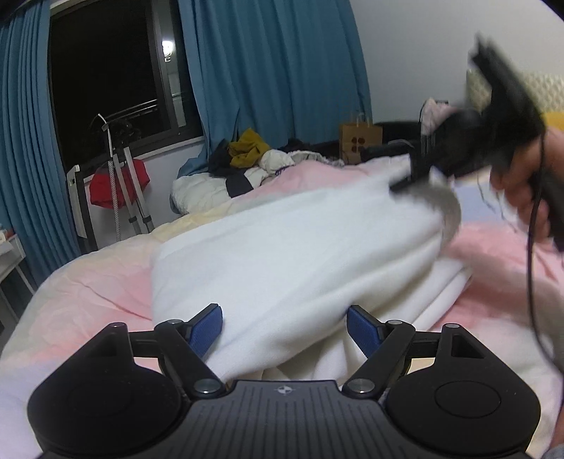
Tell which is farther away: the spot at (149, 198) or the spot at (86, 209). Answer in a sentence.
Answer: Ranking the spot at (149, 198) and the spot at (86, 209) by depth, the farther comes out as the spot at (149, 198).
What is the depth value of the spot at (246, 171)? Answer in a sentence.
Answer: The spot at (246, 171) appears at a camera distance of 130 cm.
distance from the spot at (132, 96) to the spot at (149, 198)? Answer in a sentence.
Answer: Measured in 3D, the distance from the spot at (132, 96) to the spot at (149, 198) is 79 cm.
need distance the spot at (333, 121) to the spot at (280, 178)
Answer in a sentence.
Answer: The distance of the spot at (333, 121) from the spot at (280, 178) is about 140 cm.
Out of the spot at (280, 178) and the spot at (132, 96), which one is the farther away? Answer in a sentence.
Answer: Of the spot at (280, 178) and the spot at (132, 96), the one with the larger depth is the spot at (132, 96).
